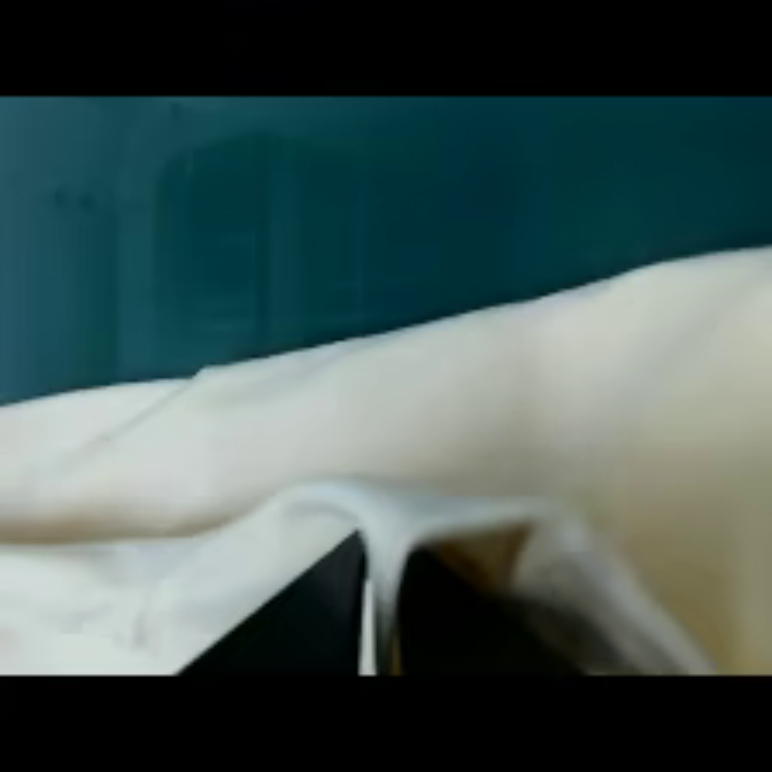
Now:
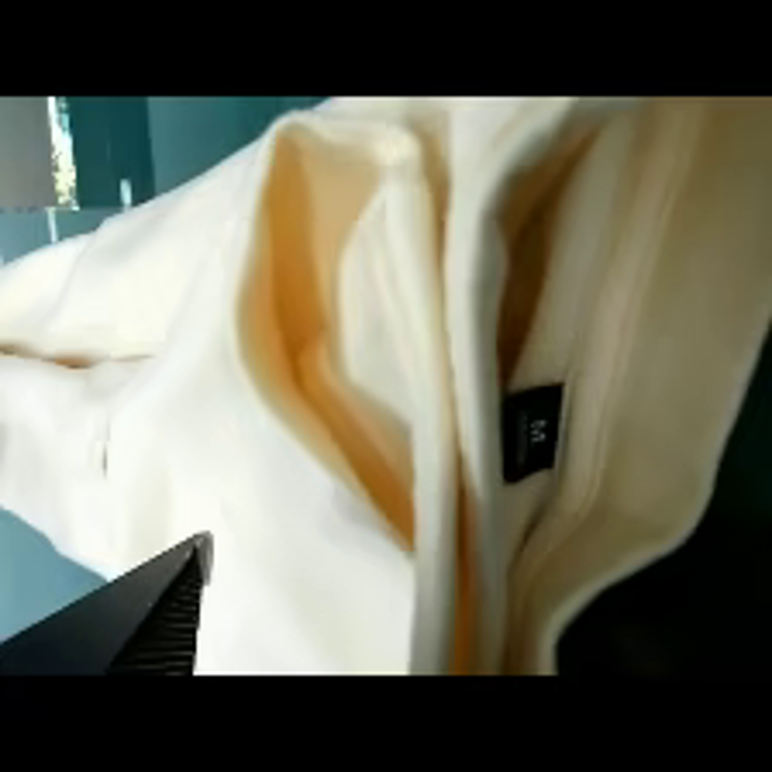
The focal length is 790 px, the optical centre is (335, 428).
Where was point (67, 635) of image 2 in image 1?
on the gripper
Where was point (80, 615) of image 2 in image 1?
on the gripper
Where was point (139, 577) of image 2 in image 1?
on the gripper
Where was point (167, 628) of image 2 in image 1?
on the gripper
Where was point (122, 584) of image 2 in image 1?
on the gripper
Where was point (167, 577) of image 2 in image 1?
on the gripper
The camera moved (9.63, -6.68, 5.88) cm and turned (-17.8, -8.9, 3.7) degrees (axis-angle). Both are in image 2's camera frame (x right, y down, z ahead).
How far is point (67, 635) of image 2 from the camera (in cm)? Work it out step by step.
In image 1: it moves with the camera, so can't triangulate
Estimated depth ≈ 11.7 cm
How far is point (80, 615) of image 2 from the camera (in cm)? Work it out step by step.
In image 1: it moves with the camera, so can't triangulate
Estimated depth ≈ 12.6 cm
